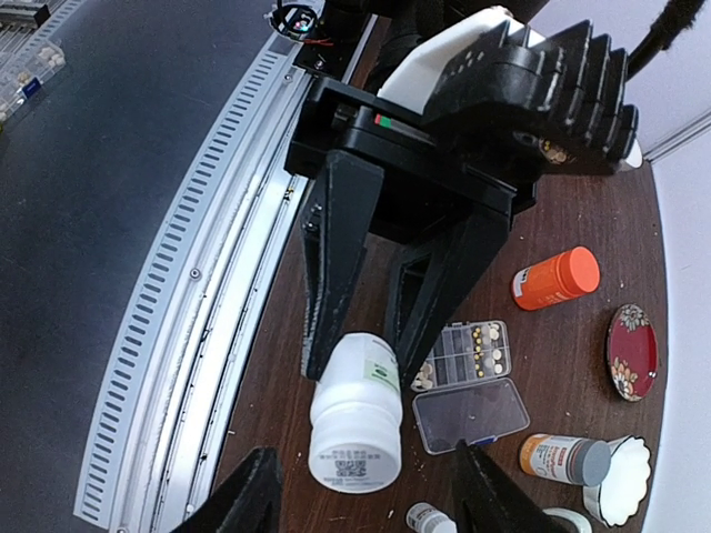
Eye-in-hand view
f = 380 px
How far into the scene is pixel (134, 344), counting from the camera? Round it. Maybe 31 cm.
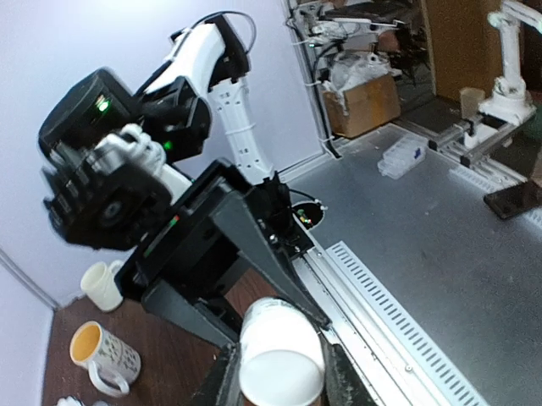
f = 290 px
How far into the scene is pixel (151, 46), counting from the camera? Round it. Maybe 53 cm.
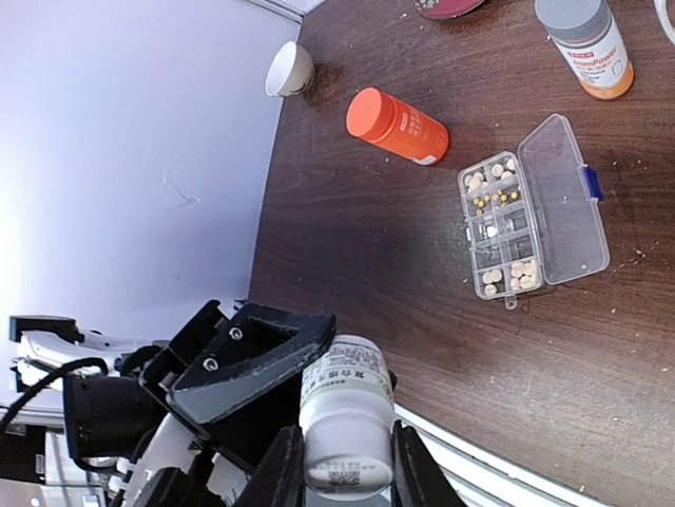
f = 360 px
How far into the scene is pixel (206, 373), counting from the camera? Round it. Maybe 14 cm.
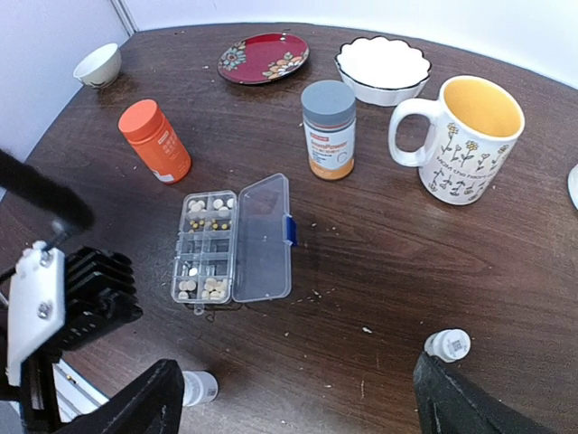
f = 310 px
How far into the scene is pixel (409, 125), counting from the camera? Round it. Maybe 38 cm.
